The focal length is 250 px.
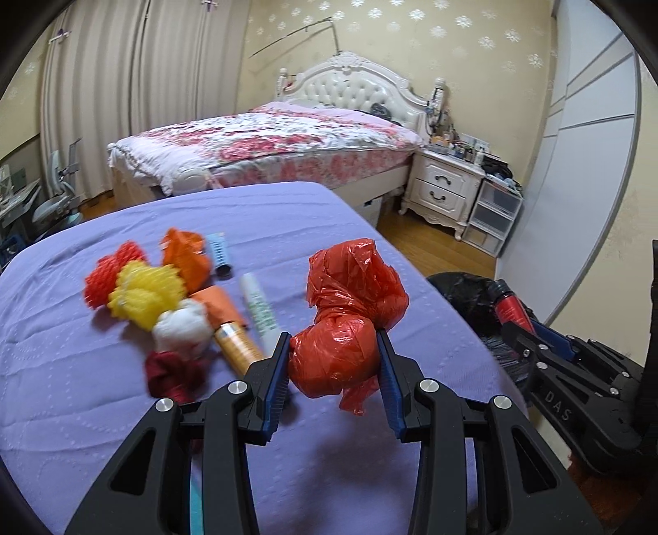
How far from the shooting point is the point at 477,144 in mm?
1608

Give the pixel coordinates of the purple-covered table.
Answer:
[103, 412]

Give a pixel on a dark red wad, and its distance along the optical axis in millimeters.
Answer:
[173, 375], 130 millimeters

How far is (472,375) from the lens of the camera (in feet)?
0.585

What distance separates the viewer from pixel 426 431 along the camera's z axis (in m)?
0.061

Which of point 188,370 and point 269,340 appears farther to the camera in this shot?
point 269,340

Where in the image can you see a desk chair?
(58, 194)

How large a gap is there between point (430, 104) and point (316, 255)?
2181 mm

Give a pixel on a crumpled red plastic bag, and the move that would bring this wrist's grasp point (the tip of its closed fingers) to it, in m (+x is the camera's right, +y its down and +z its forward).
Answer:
(350, 313), offset (0.008, -0.018, -0.020)

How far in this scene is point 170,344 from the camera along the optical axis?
0.143m

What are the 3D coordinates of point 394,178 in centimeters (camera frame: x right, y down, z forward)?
(41.8, -66.0, 158.0)

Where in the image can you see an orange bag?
(185, 255)

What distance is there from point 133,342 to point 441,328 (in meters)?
0.277

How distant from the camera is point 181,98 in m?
1.884

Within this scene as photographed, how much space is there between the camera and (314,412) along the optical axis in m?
0.150

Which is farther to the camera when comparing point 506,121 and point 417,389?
point 506,121

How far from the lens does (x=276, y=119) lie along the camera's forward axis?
1548mm

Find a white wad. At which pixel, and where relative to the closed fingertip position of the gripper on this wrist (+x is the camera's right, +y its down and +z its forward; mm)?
(181, 325), offset (-104, -1, 19)

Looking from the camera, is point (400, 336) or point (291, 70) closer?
point (400, 336)

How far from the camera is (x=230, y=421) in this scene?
5.8 cm

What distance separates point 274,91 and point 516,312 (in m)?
3.358

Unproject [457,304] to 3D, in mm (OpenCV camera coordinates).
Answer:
(223, 50, 410)

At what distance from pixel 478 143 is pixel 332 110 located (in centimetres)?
123.4
